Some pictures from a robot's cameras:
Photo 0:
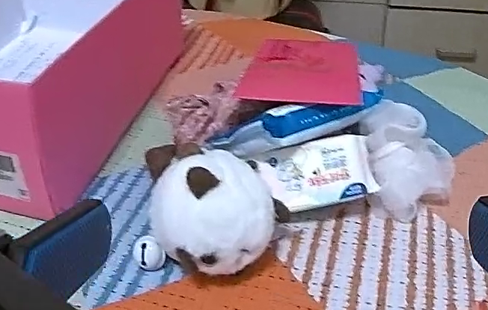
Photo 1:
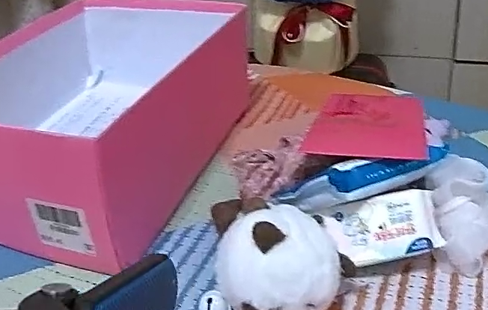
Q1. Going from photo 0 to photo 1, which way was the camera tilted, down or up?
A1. up

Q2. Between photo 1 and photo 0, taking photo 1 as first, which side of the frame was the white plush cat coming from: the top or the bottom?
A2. the bottom

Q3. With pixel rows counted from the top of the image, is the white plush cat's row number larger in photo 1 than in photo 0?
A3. yes

